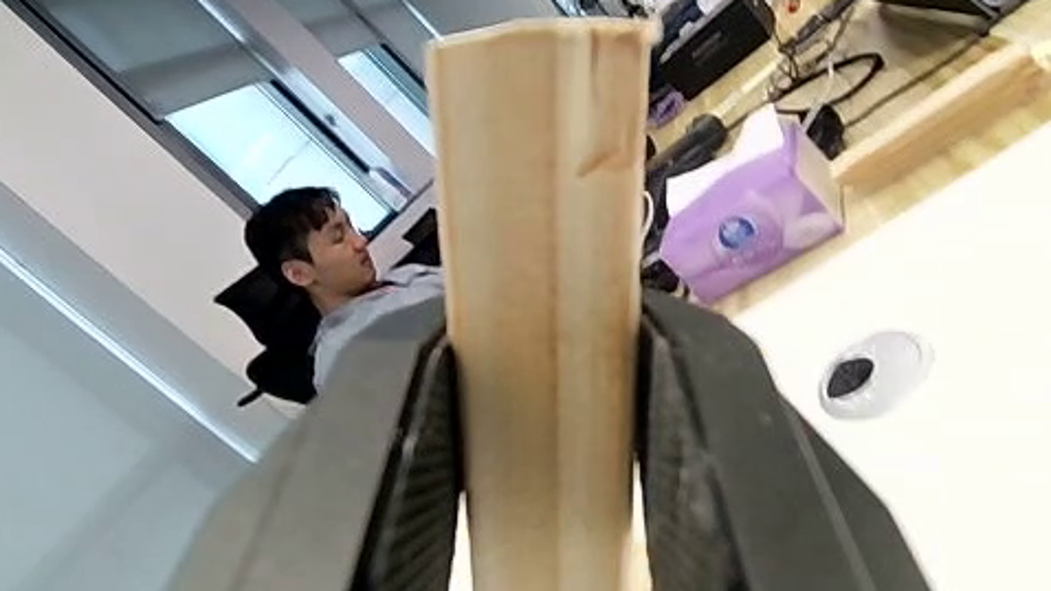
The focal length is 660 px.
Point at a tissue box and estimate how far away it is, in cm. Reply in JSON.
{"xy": [759, 205], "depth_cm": 47.8}
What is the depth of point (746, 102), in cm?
92.0
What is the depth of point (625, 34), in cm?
7.4
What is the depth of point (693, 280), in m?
0.52
